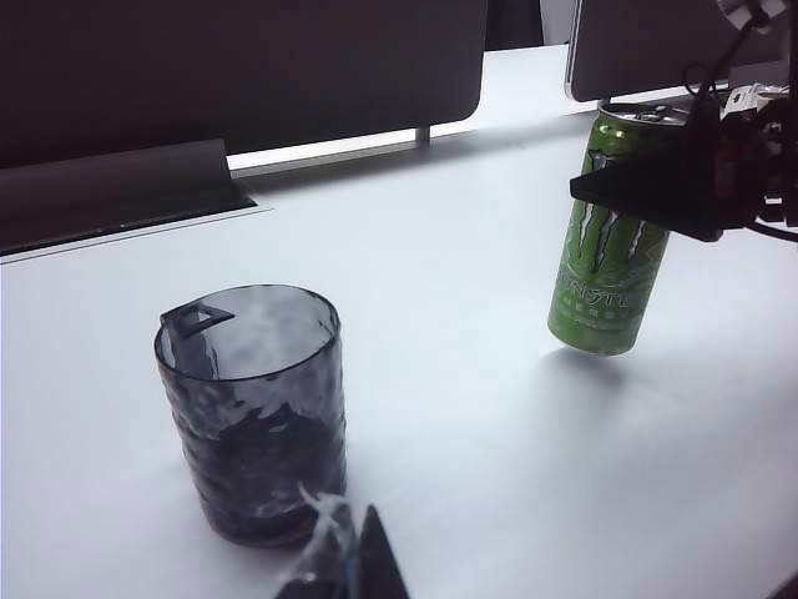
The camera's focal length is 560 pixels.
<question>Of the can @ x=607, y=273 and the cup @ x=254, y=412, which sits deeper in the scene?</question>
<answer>can</answer>
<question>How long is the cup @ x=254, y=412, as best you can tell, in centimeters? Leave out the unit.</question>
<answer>12.1</answer>
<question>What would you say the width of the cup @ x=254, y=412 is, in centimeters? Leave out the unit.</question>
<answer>7.2</answer>
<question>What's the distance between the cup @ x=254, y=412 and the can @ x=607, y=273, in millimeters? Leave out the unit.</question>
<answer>213</answer>
